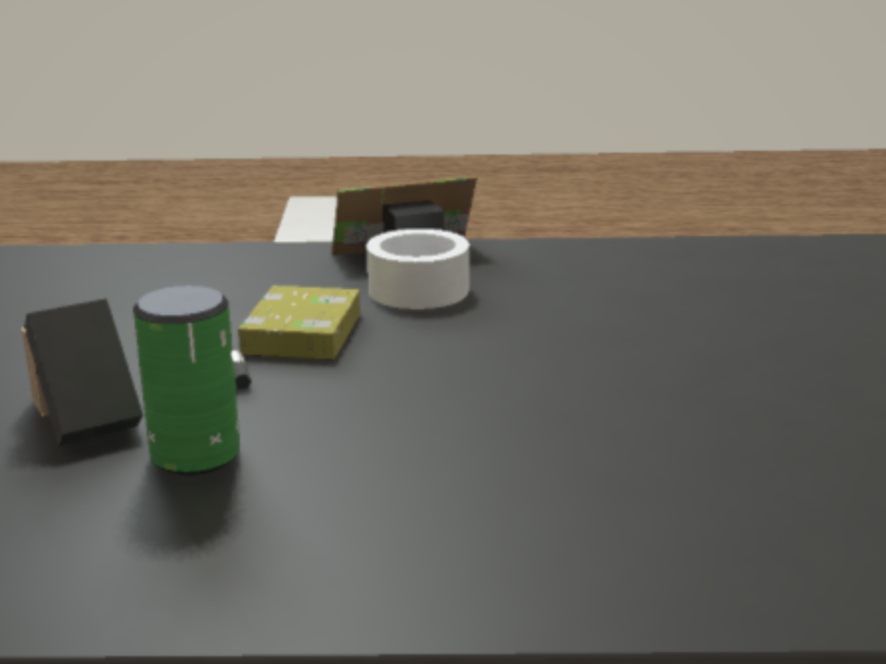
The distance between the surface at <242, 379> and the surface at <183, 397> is 6.2 in.
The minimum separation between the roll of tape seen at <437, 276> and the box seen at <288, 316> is 1.3 in.
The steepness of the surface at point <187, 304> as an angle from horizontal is 1 deg.
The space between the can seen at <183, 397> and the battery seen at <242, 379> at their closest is 3.2 in.
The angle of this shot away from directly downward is 68 deg.
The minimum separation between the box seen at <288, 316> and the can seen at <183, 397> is 6.1 in.
